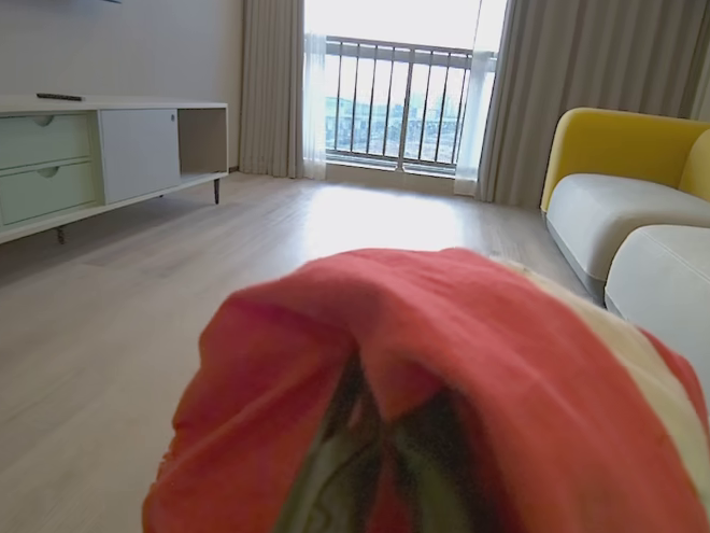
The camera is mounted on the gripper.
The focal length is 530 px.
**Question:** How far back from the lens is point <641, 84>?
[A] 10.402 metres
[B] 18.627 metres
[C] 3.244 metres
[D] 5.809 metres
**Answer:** C

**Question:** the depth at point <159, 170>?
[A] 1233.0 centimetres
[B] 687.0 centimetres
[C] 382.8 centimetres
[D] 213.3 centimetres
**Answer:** D

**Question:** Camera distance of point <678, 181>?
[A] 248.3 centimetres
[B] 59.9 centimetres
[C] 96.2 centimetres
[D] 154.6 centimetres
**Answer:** A

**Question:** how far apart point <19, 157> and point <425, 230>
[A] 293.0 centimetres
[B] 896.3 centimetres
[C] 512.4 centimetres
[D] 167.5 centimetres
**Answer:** D

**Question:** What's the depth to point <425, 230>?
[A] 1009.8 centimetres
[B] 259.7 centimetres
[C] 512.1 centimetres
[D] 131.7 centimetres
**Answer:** B

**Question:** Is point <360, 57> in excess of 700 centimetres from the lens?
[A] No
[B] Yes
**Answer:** A

